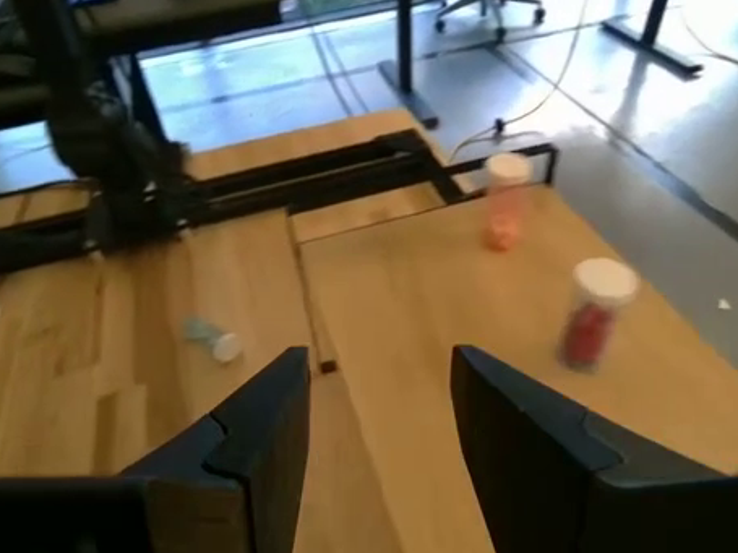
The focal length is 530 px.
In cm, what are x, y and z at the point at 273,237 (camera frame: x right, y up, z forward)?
(-11.2, 4.6, 61.2)

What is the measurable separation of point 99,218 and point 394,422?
49.8 centimetres

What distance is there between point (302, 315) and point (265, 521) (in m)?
0.457

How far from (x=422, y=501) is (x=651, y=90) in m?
2.788

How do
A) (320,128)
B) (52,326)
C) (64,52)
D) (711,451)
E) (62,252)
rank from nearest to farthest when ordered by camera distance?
(711,451) → (64,52) → (52,326) → (62,252) → (320,128)

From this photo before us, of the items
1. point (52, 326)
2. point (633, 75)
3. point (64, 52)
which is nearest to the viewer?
point (64, 52)

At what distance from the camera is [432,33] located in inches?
123.77

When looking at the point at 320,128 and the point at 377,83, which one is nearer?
the point at 320,128

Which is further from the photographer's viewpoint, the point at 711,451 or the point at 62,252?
the point at 62,252

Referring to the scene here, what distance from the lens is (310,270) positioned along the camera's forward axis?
35.6cm

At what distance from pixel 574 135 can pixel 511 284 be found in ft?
7.183

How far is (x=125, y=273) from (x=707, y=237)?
1849mm

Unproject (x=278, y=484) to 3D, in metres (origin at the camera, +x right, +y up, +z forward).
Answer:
(-0.013, -0.029, 0.073)

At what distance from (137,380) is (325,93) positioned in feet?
8.152

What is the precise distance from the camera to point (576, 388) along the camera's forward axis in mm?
279

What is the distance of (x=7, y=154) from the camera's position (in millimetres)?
2057

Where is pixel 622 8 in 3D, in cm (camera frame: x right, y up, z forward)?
(148.6, 157.7, 315.1)

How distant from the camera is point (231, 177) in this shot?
68.0 cm

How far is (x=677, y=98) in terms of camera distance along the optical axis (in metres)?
2.445

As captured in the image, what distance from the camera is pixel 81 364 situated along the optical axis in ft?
1.612

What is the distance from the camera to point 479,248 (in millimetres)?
360

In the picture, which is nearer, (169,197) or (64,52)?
(64,52)

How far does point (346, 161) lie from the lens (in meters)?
0.697
